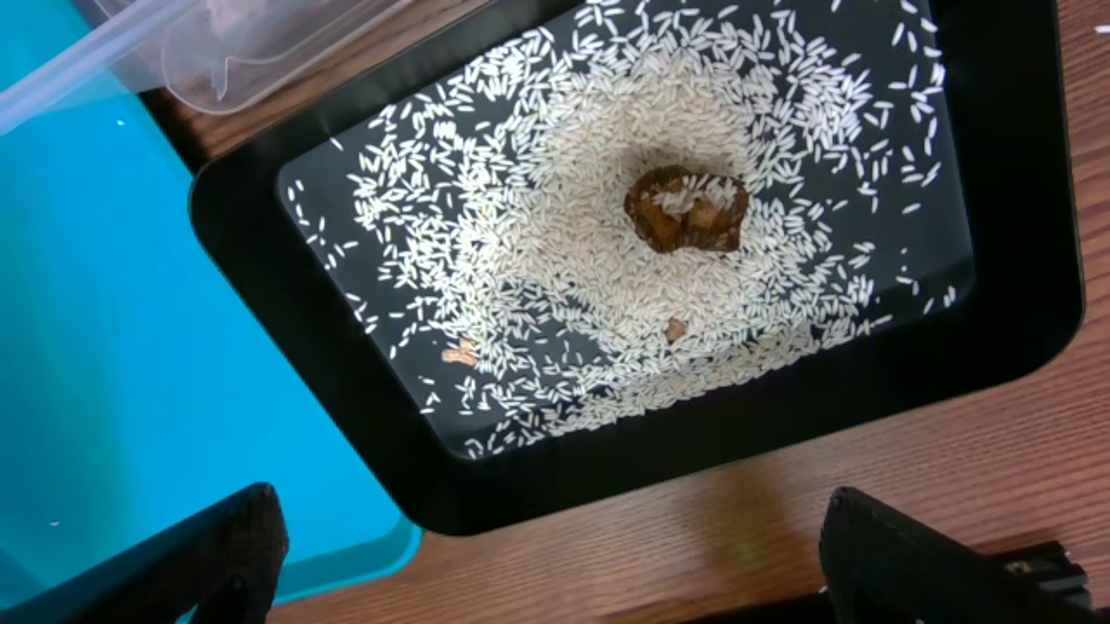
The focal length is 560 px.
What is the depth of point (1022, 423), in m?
0.253
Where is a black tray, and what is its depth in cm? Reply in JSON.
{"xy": [1024, 260], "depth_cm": 20.1}
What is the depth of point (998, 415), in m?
0.252
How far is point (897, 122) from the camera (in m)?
0.201
